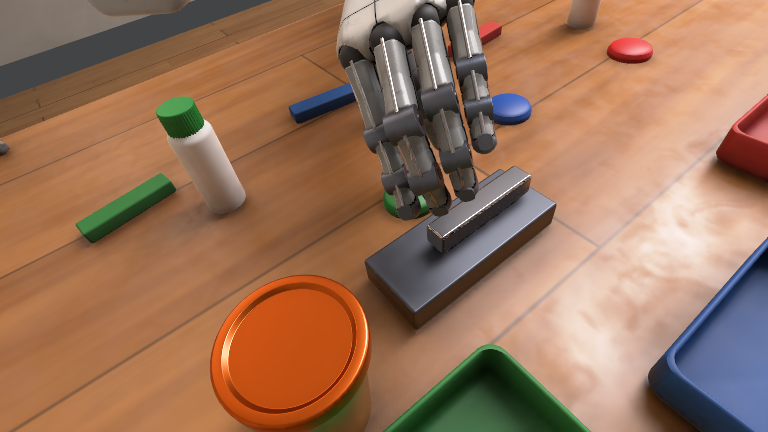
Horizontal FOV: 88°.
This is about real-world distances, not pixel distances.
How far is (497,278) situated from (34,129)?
0.538 metres

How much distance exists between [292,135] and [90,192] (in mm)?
194

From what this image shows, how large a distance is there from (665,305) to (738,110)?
9.21 inches

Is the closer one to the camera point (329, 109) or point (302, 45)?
point (329, 109)

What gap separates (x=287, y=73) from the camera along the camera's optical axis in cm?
49.1

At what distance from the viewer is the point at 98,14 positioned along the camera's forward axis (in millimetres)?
3049

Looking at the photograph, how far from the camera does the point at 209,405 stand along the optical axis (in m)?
0.232

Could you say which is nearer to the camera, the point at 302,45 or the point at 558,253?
the point at 558,253

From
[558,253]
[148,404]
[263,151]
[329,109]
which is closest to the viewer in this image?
[148,404]

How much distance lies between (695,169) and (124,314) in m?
0.438

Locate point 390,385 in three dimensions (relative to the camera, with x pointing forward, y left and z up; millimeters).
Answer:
(229, -4, -96)

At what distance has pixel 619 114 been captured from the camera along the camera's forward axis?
1.212ft

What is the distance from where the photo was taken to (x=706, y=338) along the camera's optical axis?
22.5 cm

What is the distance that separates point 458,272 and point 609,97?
0.267 m

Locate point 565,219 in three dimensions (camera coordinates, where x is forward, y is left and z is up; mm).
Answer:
(295, -133, -3)

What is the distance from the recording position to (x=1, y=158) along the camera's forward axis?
0.432 metres

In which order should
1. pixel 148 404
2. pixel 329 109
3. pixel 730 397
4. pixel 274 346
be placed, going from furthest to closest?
pixel 329 109
pixel 148 404
pixel 730 397
pixel 274 346

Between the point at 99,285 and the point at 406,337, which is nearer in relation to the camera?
the point at 406,337

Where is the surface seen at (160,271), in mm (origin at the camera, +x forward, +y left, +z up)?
(303, 168, -42)

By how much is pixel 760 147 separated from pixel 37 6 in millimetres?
3966

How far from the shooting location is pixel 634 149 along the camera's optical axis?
33.6cm

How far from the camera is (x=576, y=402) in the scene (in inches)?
8.37

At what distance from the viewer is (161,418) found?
23.0 centimetres
